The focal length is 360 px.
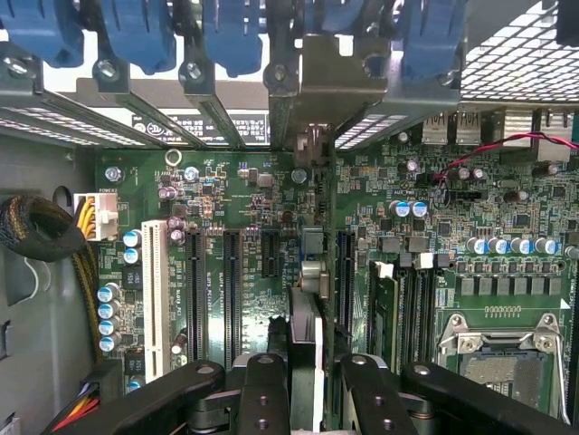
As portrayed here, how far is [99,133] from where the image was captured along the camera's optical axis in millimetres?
144

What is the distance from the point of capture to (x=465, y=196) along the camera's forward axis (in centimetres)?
19.6

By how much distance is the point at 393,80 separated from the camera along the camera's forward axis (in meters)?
0.09

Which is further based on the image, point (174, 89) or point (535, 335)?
point (535, 335)

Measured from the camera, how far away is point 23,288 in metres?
0.15

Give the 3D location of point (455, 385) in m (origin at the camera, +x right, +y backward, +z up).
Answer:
(0.044, -0.092, -0.043)

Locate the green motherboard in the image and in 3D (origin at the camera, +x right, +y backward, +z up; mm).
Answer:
[227,194], at (-33, -195, 15)

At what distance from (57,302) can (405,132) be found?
0.19 metres

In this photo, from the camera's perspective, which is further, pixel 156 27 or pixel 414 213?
pixel 414 213

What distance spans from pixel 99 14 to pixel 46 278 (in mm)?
124

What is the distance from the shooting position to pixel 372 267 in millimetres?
200

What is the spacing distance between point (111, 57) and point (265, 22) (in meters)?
0.04

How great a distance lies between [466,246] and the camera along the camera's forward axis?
0.20 m

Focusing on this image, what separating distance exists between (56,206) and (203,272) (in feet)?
0.25

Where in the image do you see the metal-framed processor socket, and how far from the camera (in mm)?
(493,363), 207 mm

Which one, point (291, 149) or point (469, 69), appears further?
point (291, 149)

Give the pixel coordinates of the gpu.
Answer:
[308, 340]

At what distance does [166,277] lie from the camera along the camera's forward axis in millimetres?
192

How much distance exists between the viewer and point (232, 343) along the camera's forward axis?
200mm

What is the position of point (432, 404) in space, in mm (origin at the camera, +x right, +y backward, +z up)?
(38, -93, -48)
